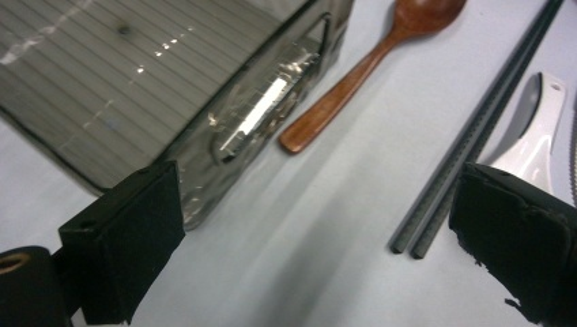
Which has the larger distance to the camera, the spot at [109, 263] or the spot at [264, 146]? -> the spot at [264, 146]
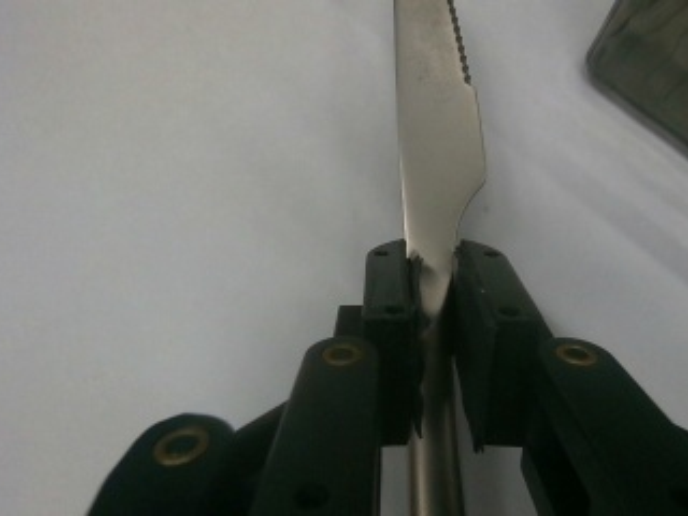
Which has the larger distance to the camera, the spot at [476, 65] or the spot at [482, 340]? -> the spot at [476, 65]
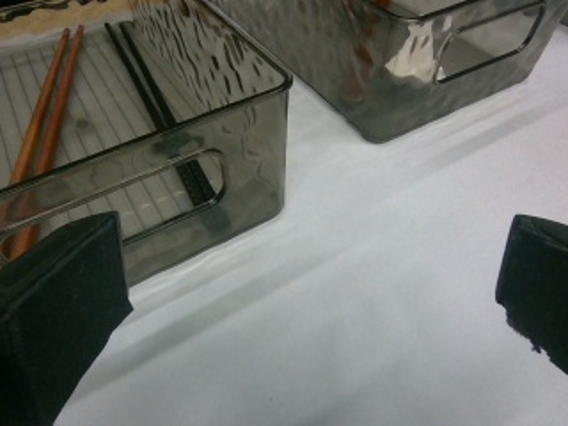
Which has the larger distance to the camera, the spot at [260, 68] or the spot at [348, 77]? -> the spot at [348, 77]
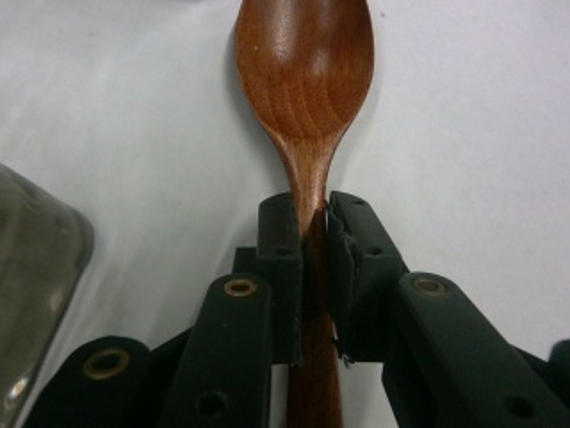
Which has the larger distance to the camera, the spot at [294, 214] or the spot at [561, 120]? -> the spot at [561, 120]
